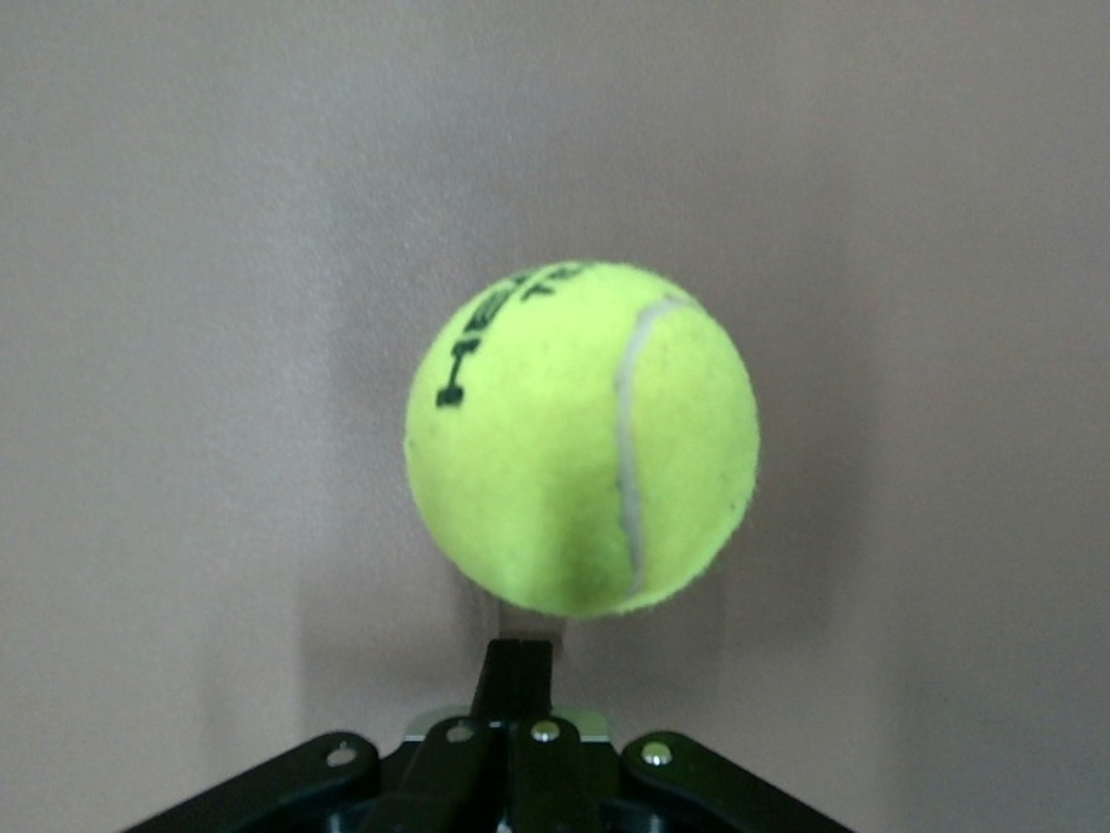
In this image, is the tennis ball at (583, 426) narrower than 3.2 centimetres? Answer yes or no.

no

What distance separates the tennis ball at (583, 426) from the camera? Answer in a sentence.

The tennis ball at (583, 426) appears at a camera distance of 10.1 centimetres.

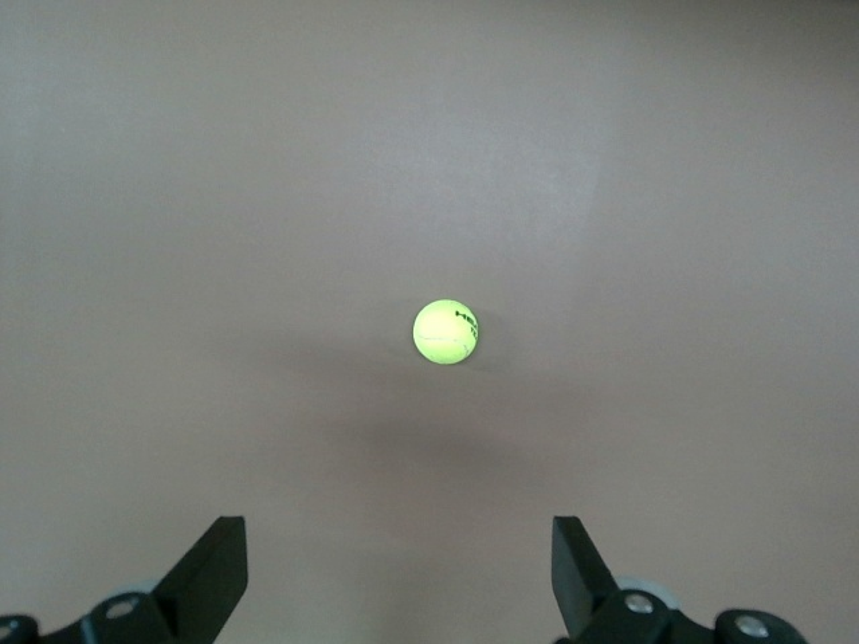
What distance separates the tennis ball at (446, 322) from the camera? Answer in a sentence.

The tennis ball at (446, 322) appears at a camera distance of 51.0 centimetres.

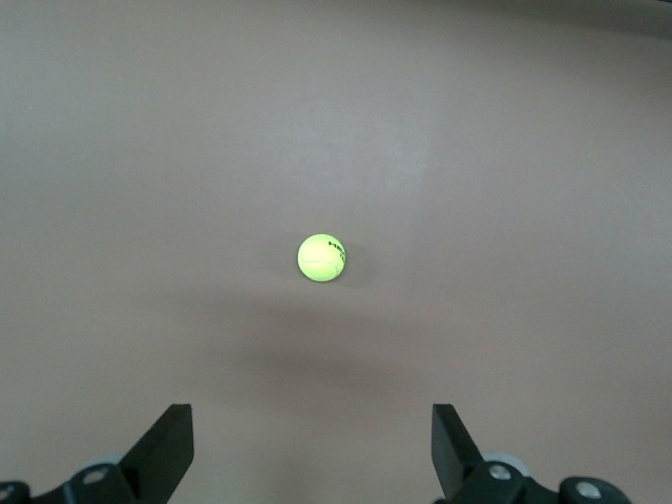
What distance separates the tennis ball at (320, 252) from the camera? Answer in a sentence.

The tennis ball at (320, 252) appears at a camera distance of 54.5 centimetres.

